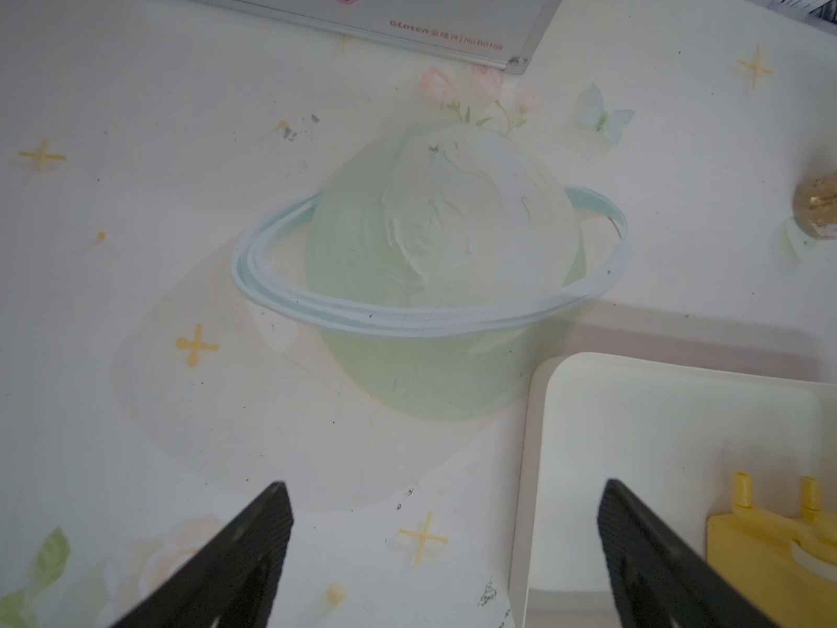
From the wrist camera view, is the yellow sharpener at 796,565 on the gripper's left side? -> No.
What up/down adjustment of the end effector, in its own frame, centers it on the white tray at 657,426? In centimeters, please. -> Down: 10.7 centimeters.
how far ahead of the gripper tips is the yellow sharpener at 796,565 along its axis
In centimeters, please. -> About 5.8 centimeters.
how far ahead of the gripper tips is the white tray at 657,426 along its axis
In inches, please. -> About 5.2 inches.
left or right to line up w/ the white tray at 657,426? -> Right.
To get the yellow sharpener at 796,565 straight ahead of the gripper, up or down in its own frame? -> Down.
